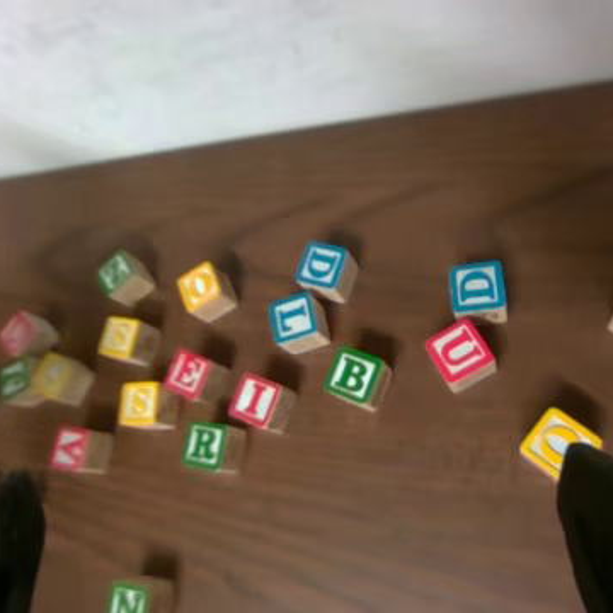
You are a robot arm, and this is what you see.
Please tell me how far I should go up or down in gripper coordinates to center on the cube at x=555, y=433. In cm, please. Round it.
The TCP, moving up or down in the gripper frame to center on the cube at x=555, y=433, needs to go 11 centimetres down.
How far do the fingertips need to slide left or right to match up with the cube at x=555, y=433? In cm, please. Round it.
My estimate is 14 centimetres right.
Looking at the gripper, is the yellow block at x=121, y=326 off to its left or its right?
Pretty sure it's left.
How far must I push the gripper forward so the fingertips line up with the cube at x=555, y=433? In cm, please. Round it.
Looks like 17 centimetres.
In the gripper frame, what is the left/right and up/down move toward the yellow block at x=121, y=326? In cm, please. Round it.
Move the gripper 13 centimetres left and 12 centimetres down.
